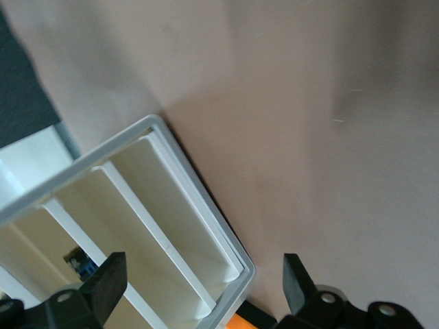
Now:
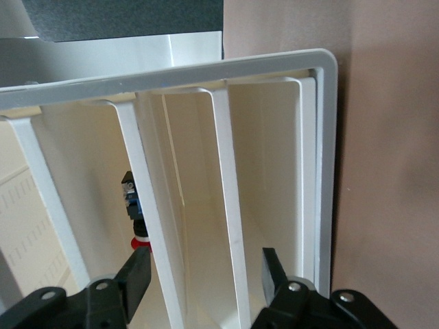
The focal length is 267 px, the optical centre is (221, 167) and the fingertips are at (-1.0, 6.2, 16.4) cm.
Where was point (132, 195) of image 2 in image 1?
[79, 267]
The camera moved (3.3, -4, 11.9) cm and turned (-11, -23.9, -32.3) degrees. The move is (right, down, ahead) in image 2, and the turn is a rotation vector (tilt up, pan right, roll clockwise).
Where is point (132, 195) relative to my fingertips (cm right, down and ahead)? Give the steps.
In image 1: (79, 267)
Lens distortion: small
With the camera's turn undone = (79, 267) rotated by (11, 23.9, 32.3) degrees = (187, 156)
Shift in x = 187 - 132 = 55 px
Pixels from centre = 187 - 221 = -34 px
Depth = (focal length × move right - pixels from centre × move ahead) / shift = (267 × 3.3 - (-34) × 11.9) / 55 = (881.1 - (-404.6)) / 55 = 1285.7 / 55 = 23.4 cm
Right of the camera = (x - centre x) × depth / focal length = (132 - 221) × 23.4 / 267 = -7.8 cm
Down from the camera = (y - centre y) × depth / focal length = (195 - 167) × 23.4 / 267 = 2.5 cm
From the fingertips = (right, down, depth) - fingertips = (-7.8, 2.5, 23.4) - (-1.0, 6.2, 16.4) = (-6.8, -3.7, 7.0) cm
Between the fingers? no
